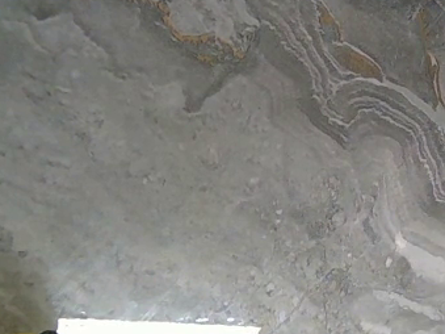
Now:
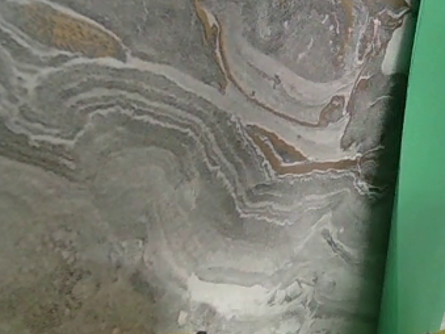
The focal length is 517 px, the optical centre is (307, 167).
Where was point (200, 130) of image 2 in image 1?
[417, 132]
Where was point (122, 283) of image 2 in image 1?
[358, 223]
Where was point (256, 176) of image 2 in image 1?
out of view
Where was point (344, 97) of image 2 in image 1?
out of view
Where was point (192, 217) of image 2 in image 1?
[404, 191]
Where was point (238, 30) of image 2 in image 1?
out of view
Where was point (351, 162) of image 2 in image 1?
out of view
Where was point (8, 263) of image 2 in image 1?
[306, 189]
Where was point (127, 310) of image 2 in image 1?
[358, 243]
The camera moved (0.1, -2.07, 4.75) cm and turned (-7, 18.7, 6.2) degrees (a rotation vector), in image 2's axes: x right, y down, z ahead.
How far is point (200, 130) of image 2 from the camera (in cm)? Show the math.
Match in image 1: (417, 132)
Lens distortion: small
Without the rotation = (417, 132) rotated by (7, -18.7, -6.2) degrees = (239, 66)
Shift in y = 66 − 130 = -64 px
Pixels from centre = 66 − 167 = -101 px
Depth = (focal length × move down − pixels from centre × move ahead) ÷ shift = (517 × (-2.07) − (-101) × 4.75) ÷ (-64) = (-1070.19 − (-479.75)) ÷ (-64) = -590.44 ÷ (-64) = 9.2 cm
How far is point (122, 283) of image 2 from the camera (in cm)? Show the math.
Match in image 1: (358, 223)
Lens distortion: small
Without the rotation = (358, 223) rotated by (7, -18.7, -6.2) degrees = (190, 163)
Shift in y = 163 − 283 = -120 px
Pixels from centre = 163 − 167 = -4 px
Depth = (focal length × move down − pixels from centre × move ahead) ÷ shift = (517 × (-2.07) − (-4) × 4.75) ÷ (-120) = (-1070.19 − (-19)) ÷ (-120) = -1051.19 ÷ (-120) = 8.8 cm
